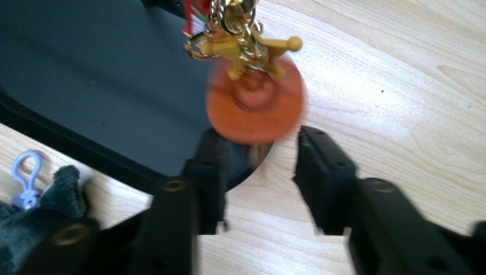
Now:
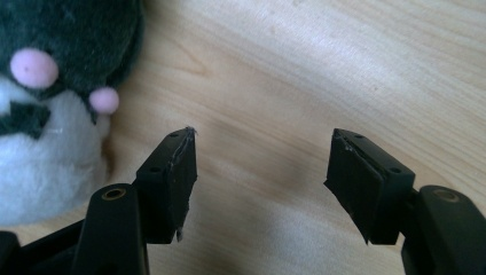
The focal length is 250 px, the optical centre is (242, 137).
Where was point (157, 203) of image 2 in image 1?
on the gripper
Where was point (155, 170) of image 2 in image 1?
on the gripper
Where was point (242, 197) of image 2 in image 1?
out of view
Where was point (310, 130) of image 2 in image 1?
out of view
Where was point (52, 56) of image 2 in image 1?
out of view
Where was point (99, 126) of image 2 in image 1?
out of view
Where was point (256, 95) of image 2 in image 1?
out of view
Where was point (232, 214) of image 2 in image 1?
out of view
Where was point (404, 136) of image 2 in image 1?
out of view
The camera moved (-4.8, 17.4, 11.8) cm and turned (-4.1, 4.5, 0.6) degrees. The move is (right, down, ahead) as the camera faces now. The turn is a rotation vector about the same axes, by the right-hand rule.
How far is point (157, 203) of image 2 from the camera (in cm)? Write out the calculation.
Match in image 1: it moves with the camera, so can't triangulate
Depth by eye: about 6.8 cm
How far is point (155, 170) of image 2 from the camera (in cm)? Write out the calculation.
Match in image 1: it moves with the camera, so can't triangulate
Depth by eye: about 6.8 cm
